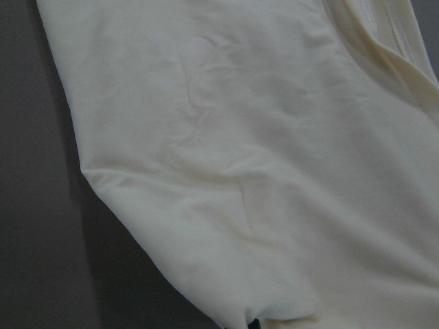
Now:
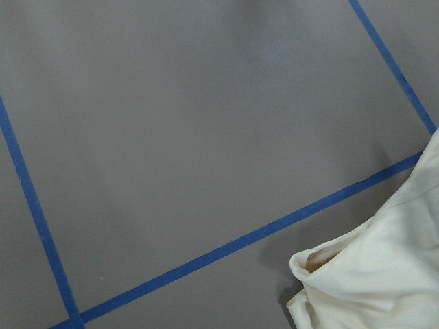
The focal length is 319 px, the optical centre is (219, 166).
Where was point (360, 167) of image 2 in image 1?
out of view
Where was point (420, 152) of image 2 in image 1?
out of view
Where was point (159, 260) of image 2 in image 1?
out of view
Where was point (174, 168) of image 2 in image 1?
out of view
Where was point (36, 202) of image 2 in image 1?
out of view
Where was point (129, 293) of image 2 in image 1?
out of view
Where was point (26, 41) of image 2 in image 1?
out of view
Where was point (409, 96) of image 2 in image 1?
out of view
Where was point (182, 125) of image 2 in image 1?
out of view
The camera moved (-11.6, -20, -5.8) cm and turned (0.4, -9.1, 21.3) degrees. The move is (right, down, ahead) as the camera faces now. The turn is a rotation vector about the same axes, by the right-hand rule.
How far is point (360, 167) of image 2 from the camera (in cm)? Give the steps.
In image 1: out of view, so can't triangulate
Depth by eye ≈ 32.8 cm
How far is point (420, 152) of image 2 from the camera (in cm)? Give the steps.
In image 1: out of view, so can't triangulate
Depth by eye ≈ 33.4 cm
